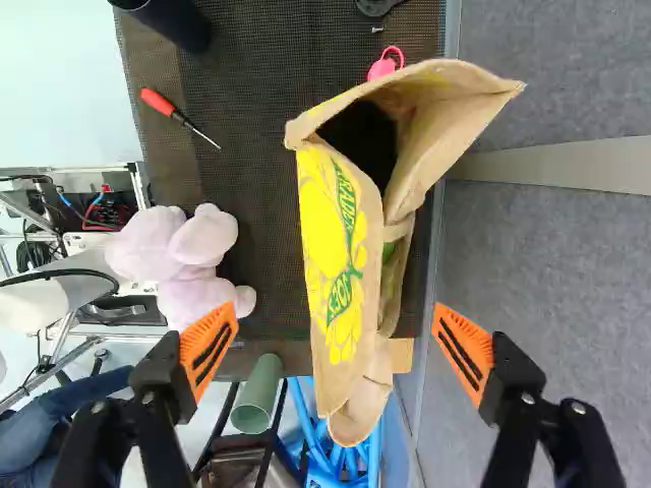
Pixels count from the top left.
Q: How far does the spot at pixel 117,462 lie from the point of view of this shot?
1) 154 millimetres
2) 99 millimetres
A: 2
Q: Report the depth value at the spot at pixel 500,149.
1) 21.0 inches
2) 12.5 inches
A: 2
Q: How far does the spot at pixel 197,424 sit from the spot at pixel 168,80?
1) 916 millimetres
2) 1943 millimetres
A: 2
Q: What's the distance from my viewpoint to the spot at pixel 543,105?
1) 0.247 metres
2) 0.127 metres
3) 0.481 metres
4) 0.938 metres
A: 1
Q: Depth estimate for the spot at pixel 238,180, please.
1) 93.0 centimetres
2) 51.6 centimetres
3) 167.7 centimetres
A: 2
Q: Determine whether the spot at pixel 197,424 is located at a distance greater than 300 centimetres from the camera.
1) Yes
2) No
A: 2
